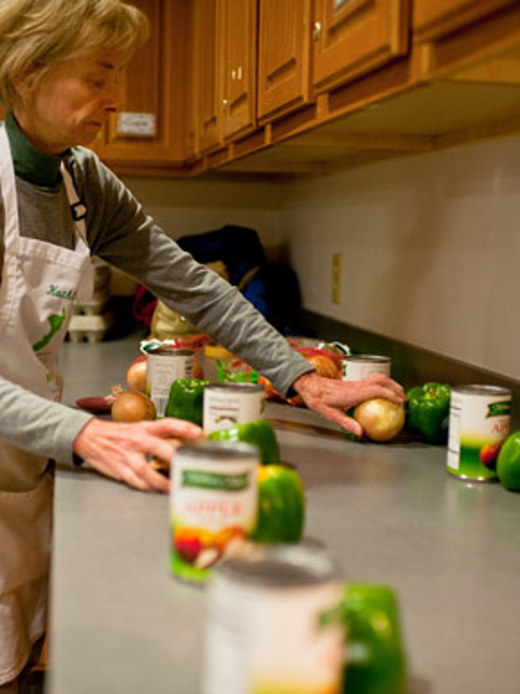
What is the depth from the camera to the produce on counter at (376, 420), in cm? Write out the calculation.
Edges: (353, 416), (406, 416)
True size parallel to the image plane ≈ 7.7 cm
Size in the image = 406 - 353 = 53 px
Focal length ≈ 940 px
Distance from the camera = focal length × true size / size in the image = 940 × 7.7 / 53 = 136.6 cm
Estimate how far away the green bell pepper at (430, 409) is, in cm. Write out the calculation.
Edges: (430, 382), (430, 443)
True size parallel to the image plane ≈ 9.0 cm
Size in the image = 443 - 382 = 61 px
Distance from the camera = focal length × true size / size in the image = 940 × 9.0 / 61 = 138.7 cm
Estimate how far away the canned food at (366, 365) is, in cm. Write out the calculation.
Edges: (342, 369), (391, 364)
True size parallel to the image plane ≈ 7.8 cm
Size in the image = √((391 - 342)² + (369 - 364)²) = 49 px
Distance from the camera = focal length × true size / size in the image = 940 × 7.8 / 49 = 149.6 cm
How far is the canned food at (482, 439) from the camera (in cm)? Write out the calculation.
Edges: (481, 384), (474, 481)
True size parallel to the image plane ≈ 12.1 cm
Size in the image = √((481 - 474)² + (481 - 384)²) = 97 px
Distance from the camera = focal length × true size / size in the image = 940 × 12.1 / 97 = 117.3 cm
